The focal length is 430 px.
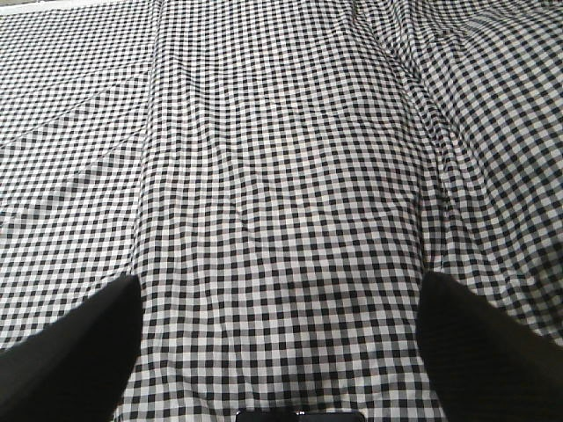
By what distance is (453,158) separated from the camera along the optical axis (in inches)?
31.30

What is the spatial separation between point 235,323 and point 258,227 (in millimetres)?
154

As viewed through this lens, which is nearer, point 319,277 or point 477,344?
point 477,344

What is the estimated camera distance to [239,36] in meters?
1.025

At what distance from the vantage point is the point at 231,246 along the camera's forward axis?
67.8 centimetres

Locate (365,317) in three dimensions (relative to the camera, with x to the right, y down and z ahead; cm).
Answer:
(11.1, 16.4, 59.2)

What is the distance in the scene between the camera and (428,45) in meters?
0.915

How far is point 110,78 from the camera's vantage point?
3.629ft

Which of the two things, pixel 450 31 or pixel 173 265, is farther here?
pixel 450 31

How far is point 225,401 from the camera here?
575mm

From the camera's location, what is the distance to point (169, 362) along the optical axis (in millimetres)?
591

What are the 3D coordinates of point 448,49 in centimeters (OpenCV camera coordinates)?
(32.9, -29.7, 87.9)

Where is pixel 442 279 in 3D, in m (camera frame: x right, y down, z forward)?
(0.037, 0.019, 0.103)

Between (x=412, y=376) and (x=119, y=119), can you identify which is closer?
(x=412, y=376)

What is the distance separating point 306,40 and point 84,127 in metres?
0.545

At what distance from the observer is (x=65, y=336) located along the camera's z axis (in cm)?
7.1

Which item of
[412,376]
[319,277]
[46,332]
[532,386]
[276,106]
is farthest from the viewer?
[276,106]

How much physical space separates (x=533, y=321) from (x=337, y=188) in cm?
34.1

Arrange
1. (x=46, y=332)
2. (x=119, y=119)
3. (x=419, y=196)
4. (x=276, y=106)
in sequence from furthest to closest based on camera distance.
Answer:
(x=119, y=119), (x=276, y=106), (x=419, y=196), (x=46, y=332)

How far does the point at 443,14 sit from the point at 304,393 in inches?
36.57

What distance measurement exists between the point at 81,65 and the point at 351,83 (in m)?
0.733

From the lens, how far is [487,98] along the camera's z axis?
0.768 meters

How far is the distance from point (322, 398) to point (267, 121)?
49.7 cm
